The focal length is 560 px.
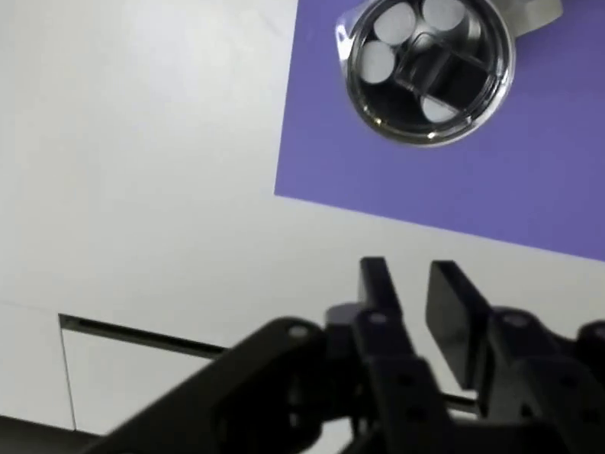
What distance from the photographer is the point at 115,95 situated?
16.88 inches

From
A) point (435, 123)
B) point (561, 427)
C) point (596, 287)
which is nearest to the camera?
point (561, 427)

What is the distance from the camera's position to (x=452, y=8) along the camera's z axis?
275 mm

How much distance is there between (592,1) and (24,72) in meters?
0.400

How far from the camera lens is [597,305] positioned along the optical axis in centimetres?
45.7

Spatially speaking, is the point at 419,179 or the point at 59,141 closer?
the point at 419,179

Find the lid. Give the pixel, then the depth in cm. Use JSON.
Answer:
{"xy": [430, 62], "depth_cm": 28.9}

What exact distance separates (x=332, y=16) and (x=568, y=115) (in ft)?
0.573

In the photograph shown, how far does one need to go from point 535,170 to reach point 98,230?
36.4 cm

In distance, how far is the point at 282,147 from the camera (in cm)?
42.7

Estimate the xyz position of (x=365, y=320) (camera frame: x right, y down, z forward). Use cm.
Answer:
(1.4, 2.1, 12.6)

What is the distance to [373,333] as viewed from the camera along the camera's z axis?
0.121m

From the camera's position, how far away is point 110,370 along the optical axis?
0.589 m

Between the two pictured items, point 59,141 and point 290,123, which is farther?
point 59,141

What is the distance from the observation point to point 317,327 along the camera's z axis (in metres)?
0.123

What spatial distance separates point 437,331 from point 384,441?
0.092m

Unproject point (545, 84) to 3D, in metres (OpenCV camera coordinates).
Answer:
(0.163, -0.095, 0.373)

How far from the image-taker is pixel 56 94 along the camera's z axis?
0.436 metres
